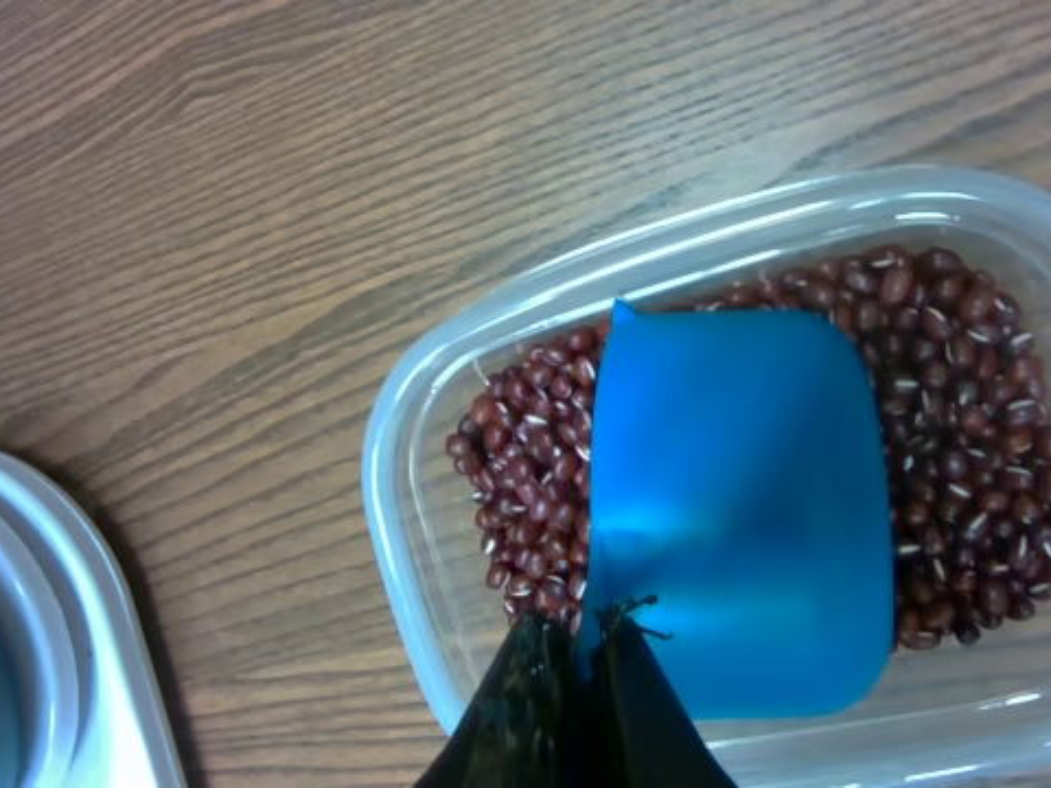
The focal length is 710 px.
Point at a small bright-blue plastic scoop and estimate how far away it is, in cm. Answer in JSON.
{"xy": [738, 478], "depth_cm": 11.2}
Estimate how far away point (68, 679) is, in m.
0.240
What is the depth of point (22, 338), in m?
0.269
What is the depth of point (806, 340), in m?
0.130
